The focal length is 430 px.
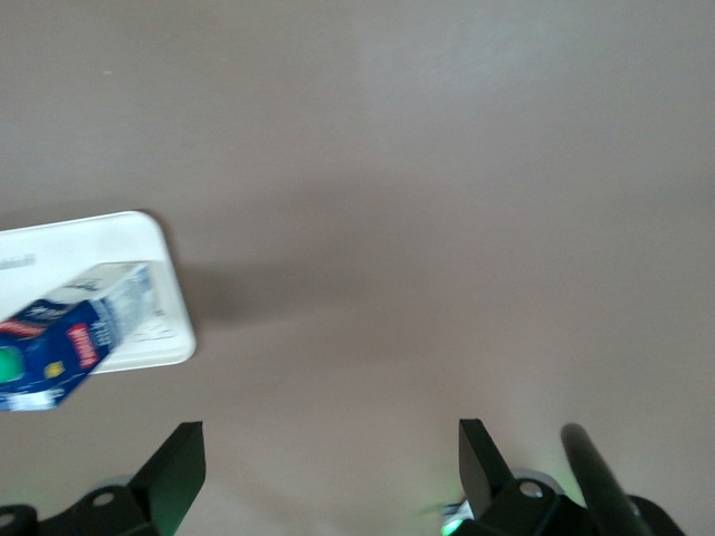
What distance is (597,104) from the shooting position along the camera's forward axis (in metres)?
0.48

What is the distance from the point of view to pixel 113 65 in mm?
491

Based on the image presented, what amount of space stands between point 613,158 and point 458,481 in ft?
1.66

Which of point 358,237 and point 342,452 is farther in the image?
point 342,452

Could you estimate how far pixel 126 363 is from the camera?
0.61m

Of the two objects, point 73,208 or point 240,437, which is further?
point 240,437

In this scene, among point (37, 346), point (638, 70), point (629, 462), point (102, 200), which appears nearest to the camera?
point (37, 346)

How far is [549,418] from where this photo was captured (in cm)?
61.6

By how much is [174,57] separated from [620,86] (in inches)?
19.61

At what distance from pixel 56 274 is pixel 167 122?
26.3 cm

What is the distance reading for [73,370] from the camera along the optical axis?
1.386 feet

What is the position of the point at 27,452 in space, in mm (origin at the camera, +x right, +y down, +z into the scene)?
(-531, 292, 684)

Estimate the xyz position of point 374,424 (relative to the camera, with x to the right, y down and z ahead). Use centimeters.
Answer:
(2.1, 22.8, 63.4)

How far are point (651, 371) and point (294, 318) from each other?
491 mm

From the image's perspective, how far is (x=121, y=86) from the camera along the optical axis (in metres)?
0.50

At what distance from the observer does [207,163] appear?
1.710 ft

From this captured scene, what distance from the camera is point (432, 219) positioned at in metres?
0.53

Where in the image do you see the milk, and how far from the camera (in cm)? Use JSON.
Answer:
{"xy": [73, 336], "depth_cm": 42.5}
